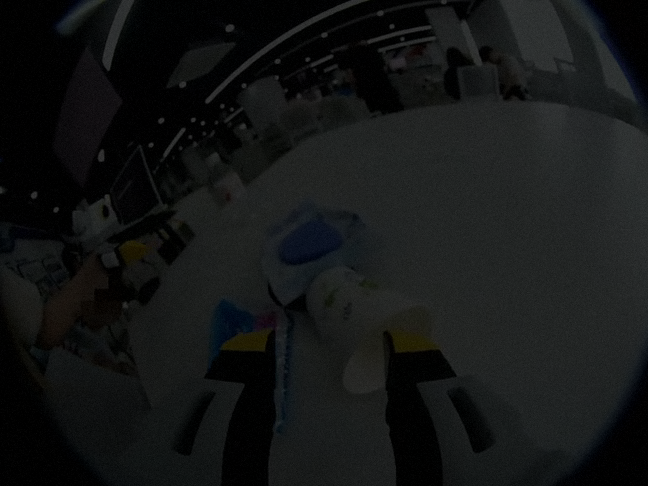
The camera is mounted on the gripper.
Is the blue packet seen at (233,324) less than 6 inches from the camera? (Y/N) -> N.
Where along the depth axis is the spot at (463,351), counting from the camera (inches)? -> 4.5 inches.
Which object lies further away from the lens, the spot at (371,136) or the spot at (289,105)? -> The spot at (289,105).
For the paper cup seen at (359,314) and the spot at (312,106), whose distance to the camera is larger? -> The spot at (312,106).
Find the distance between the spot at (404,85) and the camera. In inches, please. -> 87.1 inches.
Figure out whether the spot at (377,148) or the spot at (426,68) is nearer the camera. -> The spot at (377,148).
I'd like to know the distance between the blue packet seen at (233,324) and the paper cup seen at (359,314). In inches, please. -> 6.0 inches.
